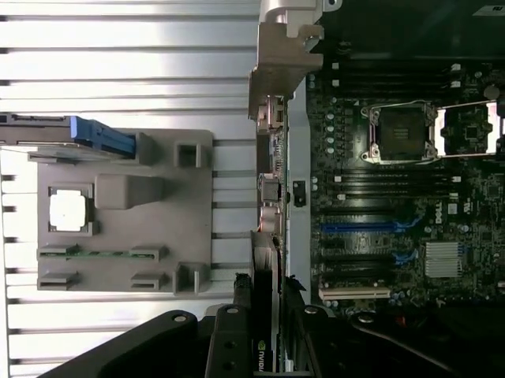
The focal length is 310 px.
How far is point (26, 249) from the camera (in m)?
0.39
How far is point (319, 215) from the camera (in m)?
0.38
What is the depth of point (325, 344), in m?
0.08
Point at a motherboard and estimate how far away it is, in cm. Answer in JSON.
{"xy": [407, 205], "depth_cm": 38.6}
